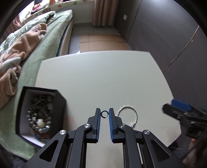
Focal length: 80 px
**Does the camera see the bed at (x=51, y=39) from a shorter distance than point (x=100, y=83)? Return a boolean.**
false

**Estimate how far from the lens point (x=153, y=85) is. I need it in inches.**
About 8.5 in from the camera.

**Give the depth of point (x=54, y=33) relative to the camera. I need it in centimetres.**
Estimated at 32.9 cm.

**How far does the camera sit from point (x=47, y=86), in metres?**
It's 0.177 m away.

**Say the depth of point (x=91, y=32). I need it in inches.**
It's roughly 42.7 in from the lens.

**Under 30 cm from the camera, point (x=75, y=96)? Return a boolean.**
true

